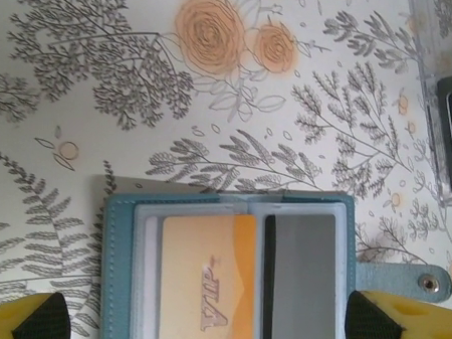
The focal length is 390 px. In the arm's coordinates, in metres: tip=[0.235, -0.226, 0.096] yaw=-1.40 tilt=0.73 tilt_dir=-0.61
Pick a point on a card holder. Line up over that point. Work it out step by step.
Card holder: at (120, 297)
Going straight down, the gripper lands at: (109, 262)
Offset right in the image ≈ 0.005 m
Offset up in the image ≈ -0.014 m
Image right, in the arm's axes = (cos(yaw), sin(yaw)) = (cos(-1.40), sin(-1.40)) = (0.170, -0.985)
Image up, in the arm's axes = (-sin(yaw), cos(yaw)) = (0.985, 0.170)
Move = offset right × image right + offset up × image up = 0.005 × (0.170, -0.985) + (-0.014) × (0.985, 0.170) = (-0.013, -0.007) m
Target = tip + move = (0.235, -0.226) + (-0.013, -0.007) = (0.222, -0.233) m
Distance to move = √((-0.013)² + (-0.007)²) = 0.015 m
Already lined up (within 0.02 m)? 0.015 < 0.02, so yes
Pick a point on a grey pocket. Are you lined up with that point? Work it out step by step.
Grey pocket: at (304, 297)
Going straight down, the gripper lands at: (109, 262)
Offset right in the image ≈ 0.107 m
Offset up in the image ≈ -0.031 m
Image right, in the arm's axes = (cos(yaw), sin(yaw)) = (cos(-1.40), sin(-1.40)) = (0.170, -0.985)
Image up, in the arm's axes = (-sin(yaw), cos(yaw)) = (0.985, 0.170)
Move = offset right × image right + offset up × image up = 0.107 × (0.170, -0.985) + (-0.031) × (0.985, 0.170) = (-0.012, -0.111) m
Target = tip + move = (0.235, -0.226) + (-0.012, -0.111) = (0.223, -0.337) m
Distance to move = √((-0.012)² + (-0.111)²) = 0.112 m
Lined up (within 0.02 m)? 0.112 ≥ 0.02, so no
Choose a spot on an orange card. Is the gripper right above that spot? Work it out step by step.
Orange card: at (206, 307)
Going straight down, the gripper lands at: (109, 262)
Offset right in the image ≈ 0.044 m
Offset up in the image ≈ -0.025 m
Image right, in the arm's axes = (cos(yaw), sin(yaw)) = (cos(-1.40), sin(-1.40)) = (0.170, -0.985)
Image up, in the arm's axes = (-sin(yaw), cos(yaw)) = (0.985, 0.170)
Move = offset right × image right + offset up × image up = 0.044 × (0.170, -0.985) + (-0.025) × (0.985, 0.170) = (-0.017, -0.048) m
Target = tip + move = (0.235, -0.226) + (-0.017, -0.048) = (0.218, -0.274) m
Distance to move = √((-0.017)² + (-0.048)²) = 0.051 m
Lined up (within 0.02 m)? 0.051 ≥ 0.02, so no
